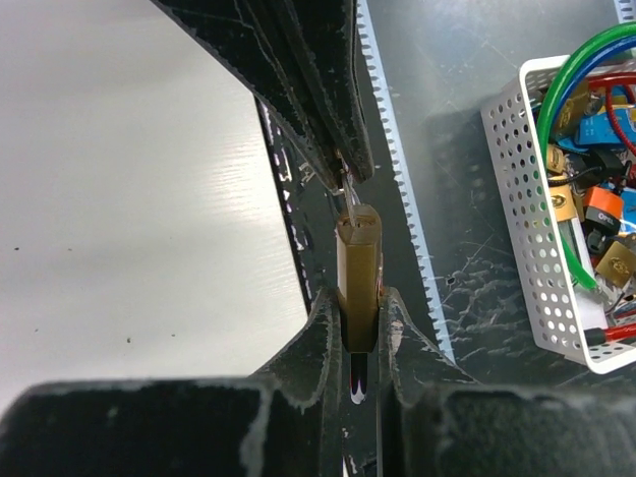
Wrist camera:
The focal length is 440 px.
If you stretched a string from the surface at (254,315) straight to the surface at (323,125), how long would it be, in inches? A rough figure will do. 12 inches or so.
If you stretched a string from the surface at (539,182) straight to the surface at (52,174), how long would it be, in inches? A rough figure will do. 16 inches or so.
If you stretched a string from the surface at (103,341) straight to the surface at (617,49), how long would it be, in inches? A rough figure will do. 20 inches or so.
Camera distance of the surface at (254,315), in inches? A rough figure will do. Roughly 16 inches.
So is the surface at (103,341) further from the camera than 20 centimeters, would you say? yes
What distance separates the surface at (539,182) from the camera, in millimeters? It's 380 millimeters away.
